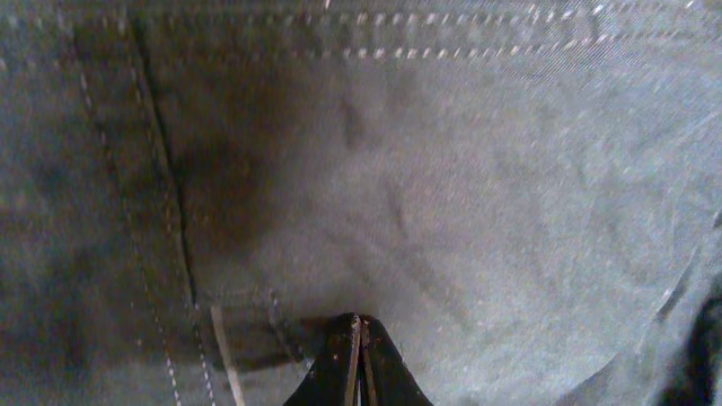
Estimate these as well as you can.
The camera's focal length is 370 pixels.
Depth reading at the point at (367,38)?
(A) 10.0 cm
(B) 5.1 cm
(C) 14.1 cm
(D) 7.1 cm
-> A
Between the point at (195,115) and the point at (607,47), which is at greater depth?
(A) the point at (607,47)
(B) the point at (195,115)
-> A
quick q: the point at (293,245) farther from cam than the point at (496,264)?
(A) Yes
(B) No
-> B
What is the depth value of the point at (210,195)?
(A) 22.0 cm
(B) 9.8 cm
(C) 14.7 cm
(D) 32.9 cm
-> B
Depth of the point at (533,91) from the viewer?
(A) 11.7 cm
(B) 6.2 cm
-> A
Calculate the distance from the point at (195,115) to the point at (367,38).
(A) 3.1 cm
(B) 5.0 cm
-> B
